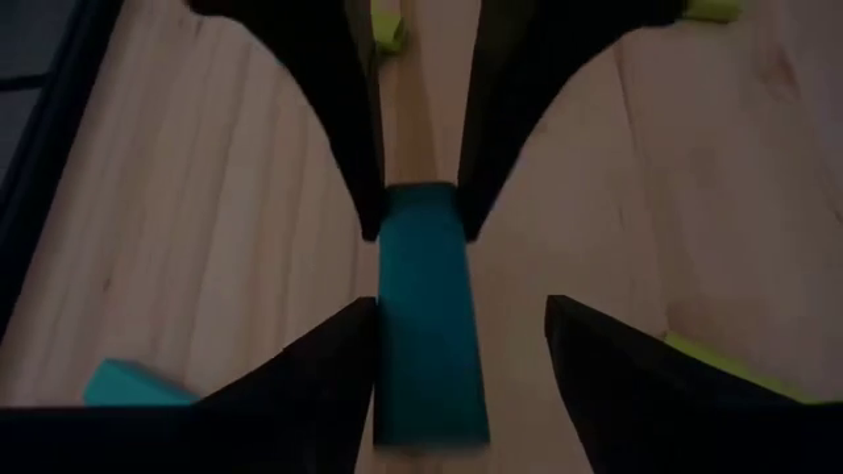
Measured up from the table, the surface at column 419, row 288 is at 5 in.
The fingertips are 4 in off the table.
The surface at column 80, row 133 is 0 in above the table.
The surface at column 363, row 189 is 5 in above the table.
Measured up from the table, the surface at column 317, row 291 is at 0 in.
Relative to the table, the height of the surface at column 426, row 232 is 4 in.
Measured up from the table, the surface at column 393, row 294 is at 5 in.
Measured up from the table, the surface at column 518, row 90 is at 6 in.
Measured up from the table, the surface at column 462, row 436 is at 5 in.
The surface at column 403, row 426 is 5 in above the table.
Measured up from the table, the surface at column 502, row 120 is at 5 in.
